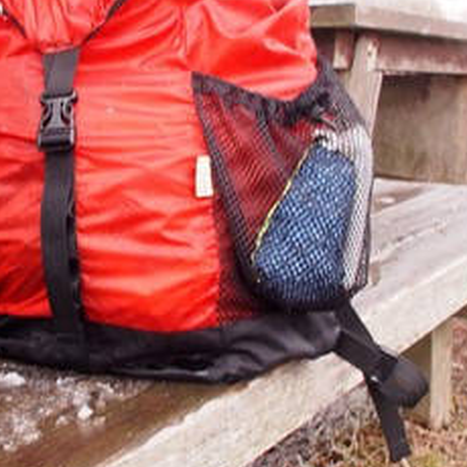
Check: the spot at [45, 39] nearer than 20 inches to camera? (yes/no) -> no
How far apart, point to point, are the backpack mesh side pocket at [291, 189] and the red backpack at [157, 155] in inches? -> about 4.4 inches
How far from the spot at [98, 204] is the spot at [106, 319] in inches? -> about 3.8 inches
Along the viewing direction, how far away is the red backpack in inches? -> about 35.2 inches
Checking: how far is the backpack mesh side pocket at [291, 189] from my camera right now in inches? -> about 36.1 inches
What's the range from the camera to the spot at [106, 319] in inches? -> about 36.5 inches
What's the depth of the spot at [230, 238] in this frame in inches? -> about 35.7 inches
